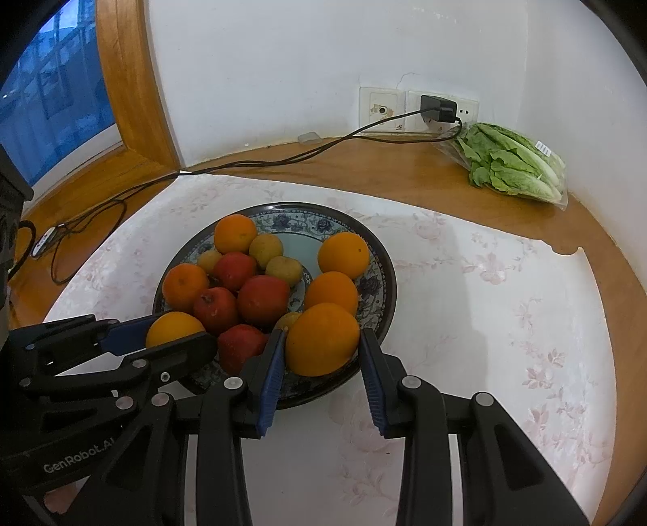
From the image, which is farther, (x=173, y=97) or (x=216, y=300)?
(x=173, y=97)

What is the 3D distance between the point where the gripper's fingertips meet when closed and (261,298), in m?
0.04

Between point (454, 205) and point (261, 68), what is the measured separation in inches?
13.86

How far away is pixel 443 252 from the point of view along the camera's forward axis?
0.20m

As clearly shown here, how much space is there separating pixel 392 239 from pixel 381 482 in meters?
0.19

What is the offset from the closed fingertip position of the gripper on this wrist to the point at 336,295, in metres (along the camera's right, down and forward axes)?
(0.006, -0.023, 0.010)

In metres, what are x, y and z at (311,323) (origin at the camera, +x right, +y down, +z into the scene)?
(-0.006, 0.023, 0.112)

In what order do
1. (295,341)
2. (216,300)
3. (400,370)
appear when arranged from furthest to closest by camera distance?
(216,300)
(295,341)
(400,370)

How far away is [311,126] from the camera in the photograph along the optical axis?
38.5 centimetres

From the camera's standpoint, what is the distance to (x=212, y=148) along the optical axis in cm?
37.3

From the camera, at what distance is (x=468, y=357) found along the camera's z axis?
13.8cm

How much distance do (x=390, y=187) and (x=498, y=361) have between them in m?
0.22

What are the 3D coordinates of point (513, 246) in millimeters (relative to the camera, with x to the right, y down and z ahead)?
(193, -27, 200)

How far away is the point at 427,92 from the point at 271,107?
290 mm

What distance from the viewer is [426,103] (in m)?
0.34

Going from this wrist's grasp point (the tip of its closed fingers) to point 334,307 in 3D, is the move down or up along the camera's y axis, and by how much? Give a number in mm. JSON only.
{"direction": "up", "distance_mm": 20}

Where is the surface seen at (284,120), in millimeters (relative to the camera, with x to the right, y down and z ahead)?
(-68, -261, 369)

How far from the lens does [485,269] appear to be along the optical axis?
7.25 inches

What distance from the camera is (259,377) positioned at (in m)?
0.08

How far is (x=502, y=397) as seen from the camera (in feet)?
0.37

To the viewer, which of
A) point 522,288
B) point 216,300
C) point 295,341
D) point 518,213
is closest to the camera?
point 295,341

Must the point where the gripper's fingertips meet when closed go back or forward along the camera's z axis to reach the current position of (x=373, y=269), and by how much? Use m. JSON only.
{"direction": "forward", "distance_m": 0.045}

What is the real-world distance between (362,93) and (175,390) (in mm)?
473

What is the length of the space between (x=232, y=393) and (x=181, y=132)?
0.44 m

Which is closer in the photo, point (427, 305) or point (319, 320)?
point (319, 320)

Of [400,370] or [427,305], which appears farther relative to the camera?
[427,305]

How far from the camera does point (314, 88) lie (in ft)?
1.09
